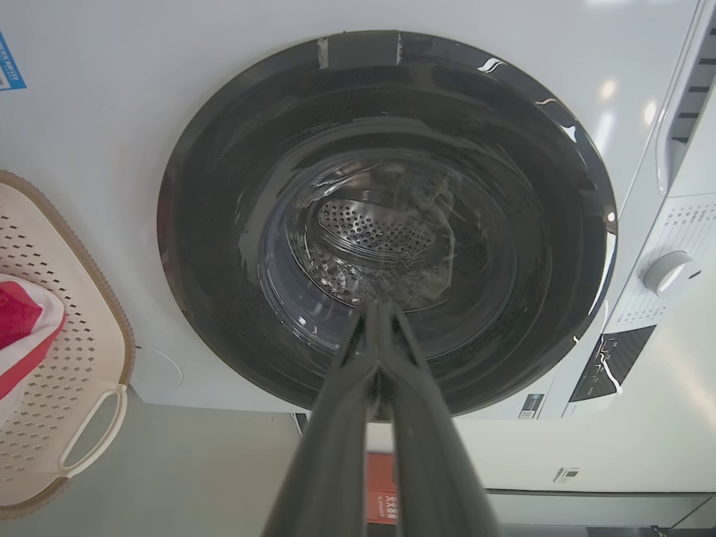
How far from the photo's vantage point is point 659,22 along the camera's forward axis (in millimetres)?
254

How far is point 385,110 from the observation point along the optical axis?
31.3cm

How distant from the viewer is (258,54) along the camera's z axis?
304 millimetres

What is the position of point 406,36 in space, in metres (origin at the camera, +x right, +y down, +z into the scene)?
(0.037, -0.184, 0.276)

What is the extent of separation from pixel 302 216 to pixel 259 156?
9.8 cm

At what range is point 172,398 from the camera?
2.145 feet

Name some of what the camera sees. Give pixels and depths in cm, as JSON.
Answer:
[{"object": "basket", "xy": [73, 311], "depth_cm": 45.2}]

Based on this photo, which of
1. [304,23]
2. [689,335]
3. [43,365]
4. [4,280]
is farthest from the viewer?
[689,335]

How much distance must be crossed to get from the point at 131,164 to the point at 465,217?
1.186 ft

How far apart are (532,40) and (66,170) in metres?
0.48

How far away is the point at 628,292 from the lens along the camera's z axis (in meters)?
0.42

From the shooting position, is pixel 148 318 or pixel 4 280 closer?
pixel 4 280

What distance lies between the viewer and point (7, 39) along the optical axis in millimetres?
325

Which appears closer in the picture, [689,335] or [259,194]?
[259,194]

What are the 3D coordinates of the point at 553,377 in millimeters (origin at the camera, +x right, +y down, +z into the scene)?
(291, 162, 529)

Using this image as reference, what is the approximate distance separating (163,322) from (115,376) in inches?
3.56

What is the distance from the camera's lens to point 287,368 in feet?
1.70

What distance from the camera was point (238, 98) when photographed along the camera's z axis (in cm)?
31.2
